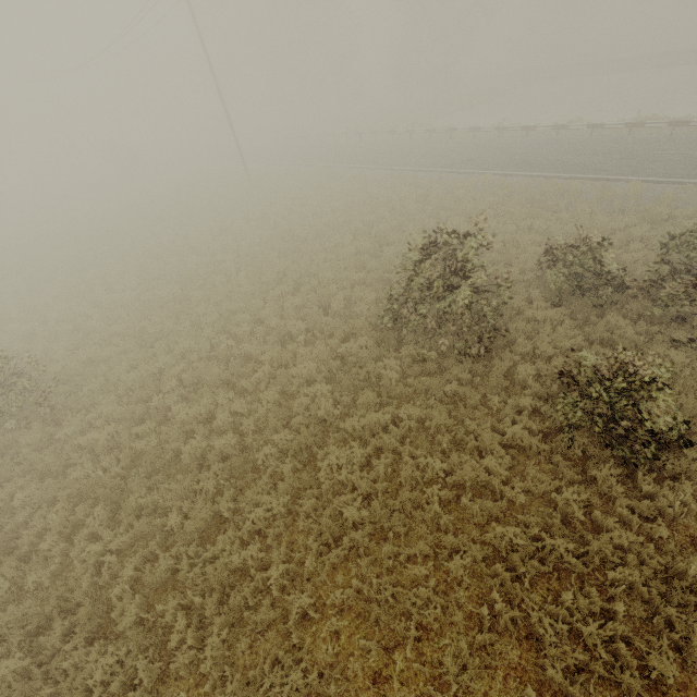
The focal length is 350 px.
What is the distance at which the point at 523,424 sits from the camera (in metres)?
7.50

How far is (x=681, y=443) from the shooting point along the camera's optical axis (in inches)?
242

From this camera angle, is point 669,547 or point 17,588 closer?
point 669,547

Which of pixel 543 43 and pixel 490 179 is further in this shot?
pixel 543 43

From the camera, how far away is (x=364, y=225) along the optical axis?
1805 centimetres

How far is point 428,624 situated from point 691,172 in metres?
20.8

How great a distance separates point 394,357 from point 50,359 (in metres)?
13.1

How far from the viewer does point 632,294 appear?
10.3 metres

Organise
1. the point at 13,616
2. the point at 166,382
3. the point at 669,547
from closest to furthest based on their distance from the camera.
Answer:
the point at 669,547
the point at 13,616
the point at 166,382

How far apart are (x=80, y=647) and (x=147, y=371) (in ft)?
22.5

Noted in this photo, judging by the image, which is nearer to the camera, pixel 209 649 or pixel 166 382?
pixel 209 649

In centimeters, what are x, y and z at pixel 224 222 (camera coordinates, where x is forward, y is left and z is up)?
(2205, 782, 796)

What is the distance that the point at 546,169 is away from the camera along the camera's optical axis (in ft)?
62.0

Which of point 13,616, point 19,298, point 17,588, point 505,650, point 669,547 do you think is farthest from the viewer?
point 19,298

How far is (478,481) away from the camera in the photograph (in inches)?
276

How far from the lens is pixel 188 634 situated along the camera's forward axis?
560 centimetres

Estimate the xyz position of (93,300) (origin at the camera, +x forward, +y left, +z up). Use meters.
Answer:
(15.45, 11.32, 2.15)

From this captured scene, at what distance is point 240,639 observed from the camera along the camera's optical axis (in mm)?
5719

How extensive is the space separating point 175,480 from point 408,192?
18.5 m

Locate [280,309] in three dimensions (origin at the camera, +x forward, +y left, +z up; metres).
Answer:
(12.65, 2.47, 1.40)
